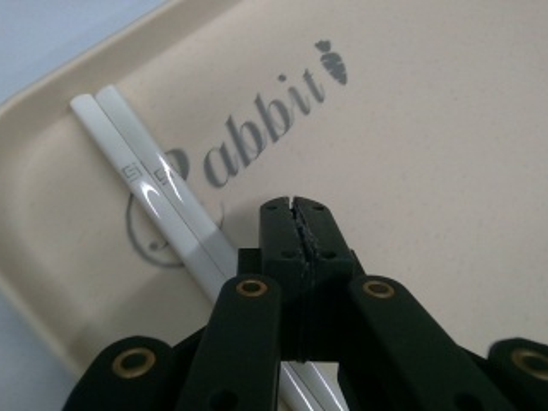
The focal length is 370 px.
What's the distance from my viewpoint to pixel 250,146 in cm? 12.5 centimeters
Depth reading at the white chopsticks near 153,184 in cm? 11.5 centimeters
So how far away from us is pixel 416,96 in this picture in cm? 14.5 centimeters
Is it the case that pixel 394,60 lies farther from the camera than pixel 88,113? yes
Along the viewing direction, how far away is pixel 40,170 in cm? 11.0 centimeters
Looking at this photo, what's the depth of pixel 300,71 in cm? 13.9 centimeters
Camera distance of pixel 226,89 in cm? 13.1 centimeters
